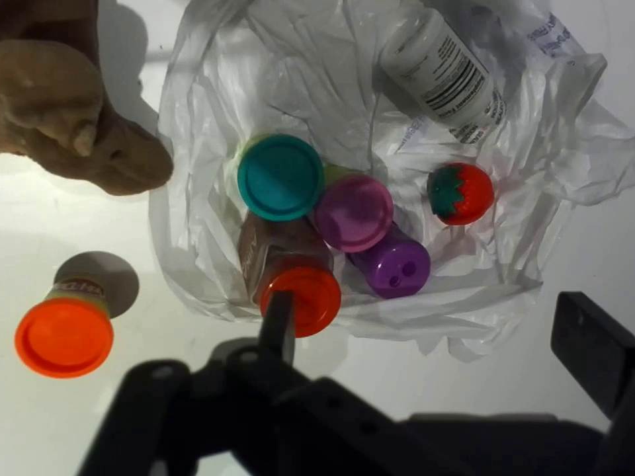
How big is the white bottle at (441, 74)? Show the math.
Actual span ≈ 9.2 cm
Edge pixels: (396, 24), (490, 128)
Apparent span = √((490 - 396)² + (128 - 24)²) = 140 px
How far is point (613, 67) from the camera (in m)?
0.39
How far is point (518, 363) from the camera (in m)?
0.49
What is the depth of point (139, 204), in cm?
31.8
